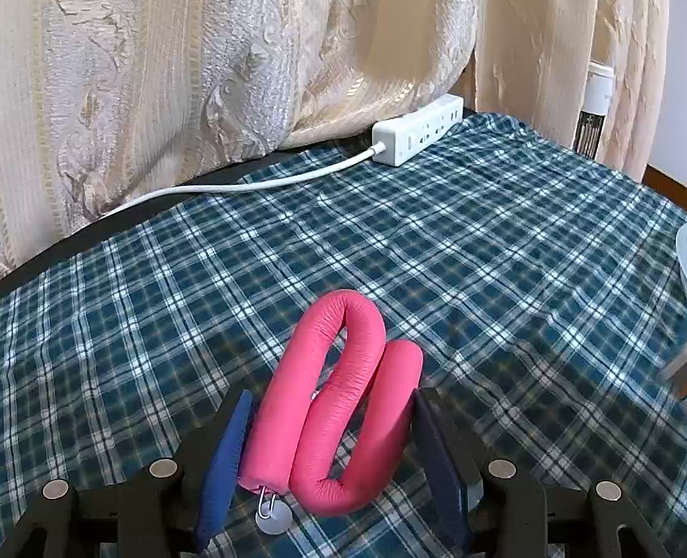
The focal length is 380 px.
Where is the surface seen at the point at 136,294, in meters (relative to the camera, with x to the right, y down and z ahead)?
(-0.156, 0.010, 0.257)

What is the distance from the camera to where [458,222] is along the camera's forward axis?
307mm

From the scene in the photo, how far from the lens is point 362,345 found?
0.123 m

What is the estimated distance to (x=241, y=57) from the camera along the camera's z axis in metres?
0.278

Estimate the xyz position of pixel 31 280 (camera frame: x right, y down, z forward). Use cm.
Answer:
(-30.6, -0.3, 28.2)

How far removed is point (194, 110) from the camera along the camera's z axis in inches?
12.11

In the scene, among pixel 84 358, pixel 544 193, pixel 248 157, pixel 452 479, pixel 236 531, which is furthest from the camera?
pixel 248 157

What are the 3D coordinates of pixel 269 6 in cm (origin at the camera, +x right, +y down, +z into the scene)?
(-5.9, -22.7, 25.2)

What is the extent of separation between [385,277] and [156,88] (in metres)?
0.258

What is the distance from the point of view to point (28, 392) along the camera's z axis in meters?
0.188

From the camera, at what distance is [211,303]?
0.247 metres

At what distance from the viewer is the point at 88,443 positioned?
165 mm

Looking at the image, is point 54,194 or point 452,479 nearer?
point 452,479

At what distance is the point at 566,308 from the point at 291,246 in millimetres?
206

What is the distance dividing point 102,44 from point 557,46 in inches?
24.00

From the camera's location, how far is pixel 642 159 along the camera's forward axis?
1.092 m

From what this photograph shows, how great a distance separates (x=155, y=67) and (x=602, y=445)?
0.421 metres

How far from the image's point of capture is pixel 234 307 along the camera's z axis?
244 millimetres

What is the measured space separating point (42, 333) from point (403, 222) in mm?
308

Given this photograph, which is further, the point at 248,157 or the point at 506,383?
the point at 248,157

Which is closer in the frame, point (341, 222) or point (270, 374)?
point (270, 374)

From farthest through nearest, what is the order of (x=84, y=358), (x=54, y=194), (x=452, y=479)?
(x=54, y=194) > (x=84, y=358) > (x=452, y=479)

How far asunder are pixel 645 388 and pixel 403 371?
0.592ft
